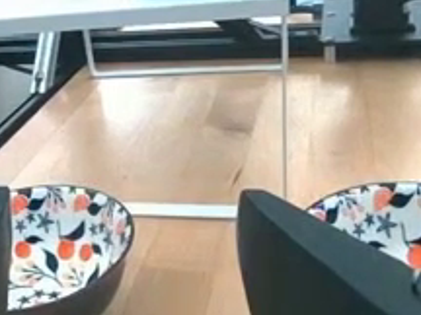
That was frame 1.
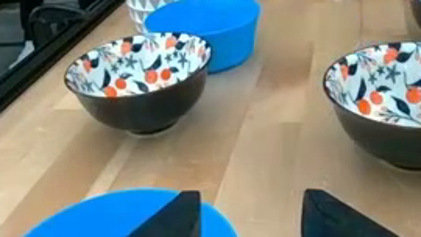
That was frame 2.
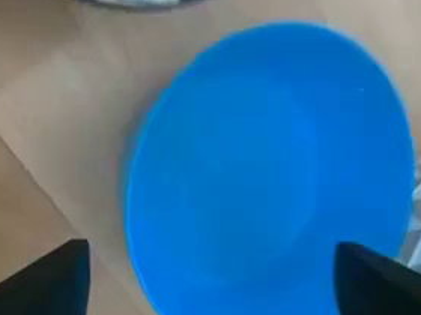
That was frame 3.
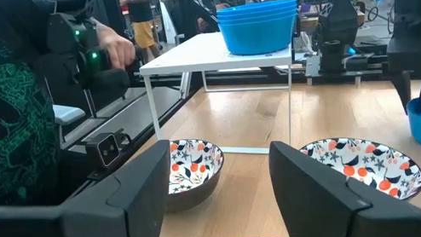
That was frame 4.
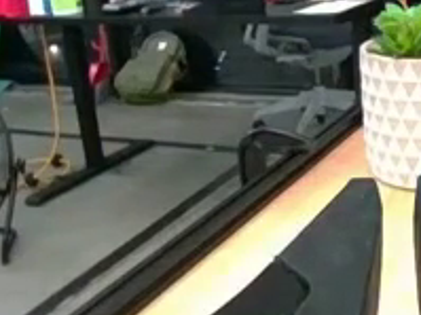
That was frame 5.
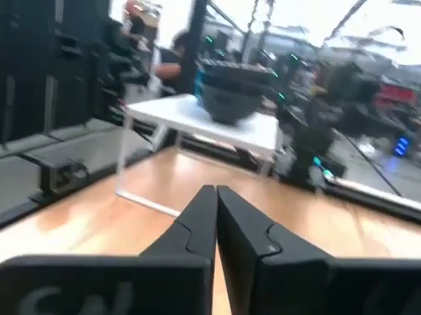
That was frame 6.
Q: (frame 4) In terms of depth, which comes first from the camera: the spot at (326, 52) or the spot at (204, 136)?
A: spot at (204, 136)
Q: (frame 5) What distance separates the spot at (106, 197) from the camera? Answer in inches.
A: 109.8
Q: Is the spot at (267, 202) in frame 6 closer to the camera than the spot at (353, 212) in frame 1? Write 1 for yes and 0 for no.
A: 0
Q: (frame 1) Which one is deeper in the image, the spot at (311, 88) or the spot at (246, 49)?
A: spot at (246, 49)
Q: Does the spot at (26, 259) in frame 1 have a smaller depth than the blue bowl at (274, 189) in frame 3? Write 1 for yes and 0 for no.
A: 0
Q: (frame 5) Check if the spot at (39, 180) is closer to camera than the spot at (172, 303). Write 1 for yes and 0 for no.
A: 0
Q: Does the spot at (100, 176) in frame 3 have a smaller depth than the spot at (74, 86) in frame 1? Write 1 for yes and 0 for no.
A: 1
